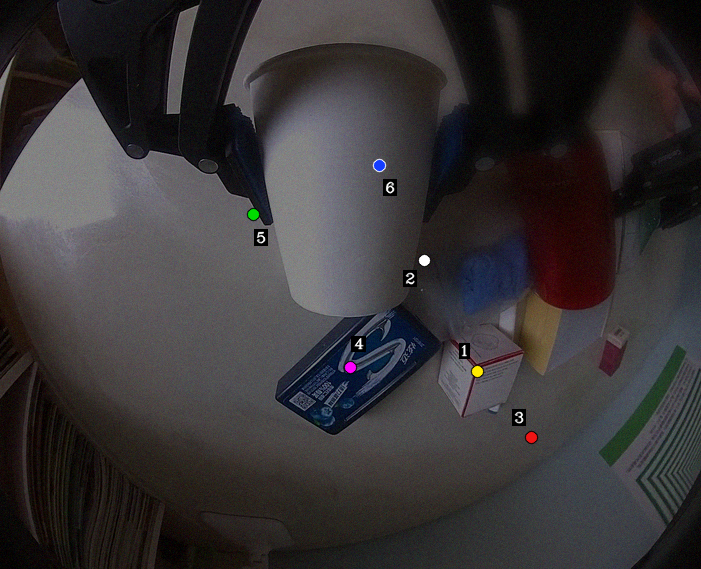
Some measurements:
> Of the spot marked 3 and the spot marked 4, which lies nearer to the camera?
Going with the spot marked 4.
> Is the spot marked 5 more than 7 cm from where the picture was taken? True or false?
true
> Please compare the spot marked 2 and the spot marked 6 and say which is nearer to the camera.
Closer: the spot marked 6
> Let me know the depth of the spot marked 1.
It's about 13.3 cm away.
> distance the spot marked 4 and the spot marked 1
Estimated: 7.2 cm.
